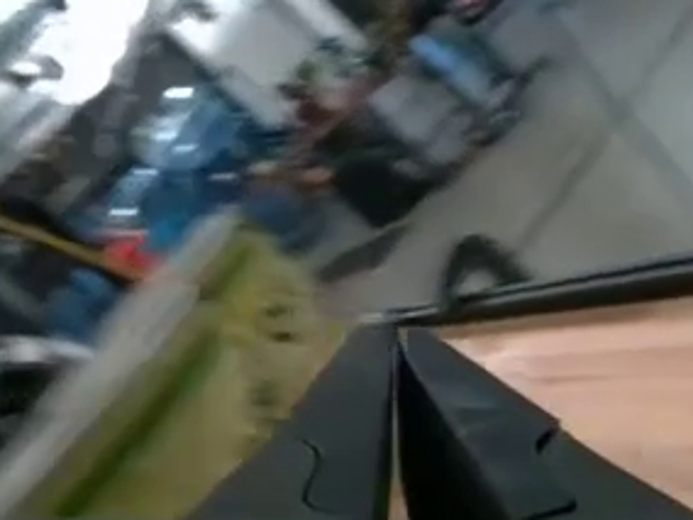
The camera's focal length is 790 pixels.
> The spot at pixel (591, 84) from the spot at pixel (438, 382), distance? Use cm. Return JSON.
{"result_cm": 455.4}
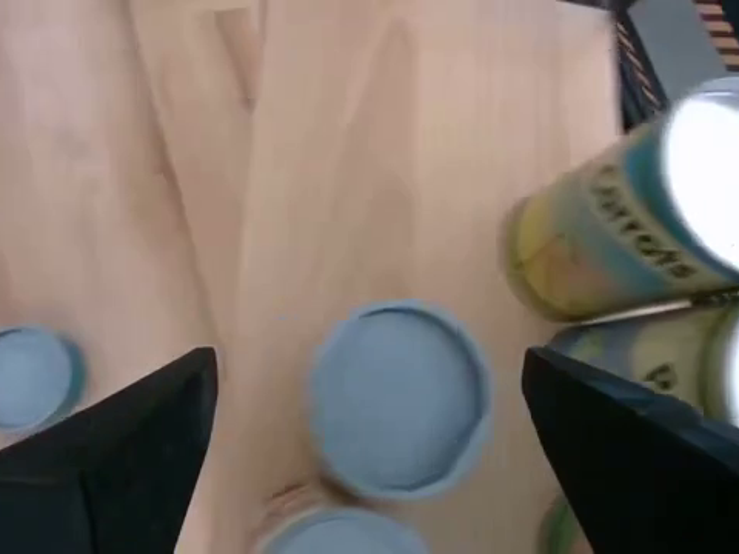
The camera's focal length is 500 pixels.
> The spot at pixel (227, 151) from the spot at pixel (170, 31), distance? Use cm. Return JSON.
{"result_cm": 11.3}
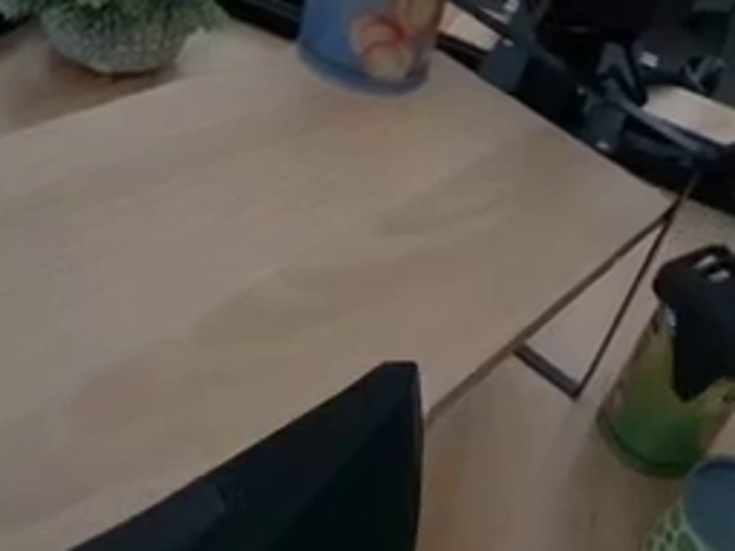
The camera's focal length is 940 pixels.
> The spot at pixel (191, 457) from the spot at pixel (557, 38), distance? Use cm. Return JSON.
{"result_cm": 49.4}
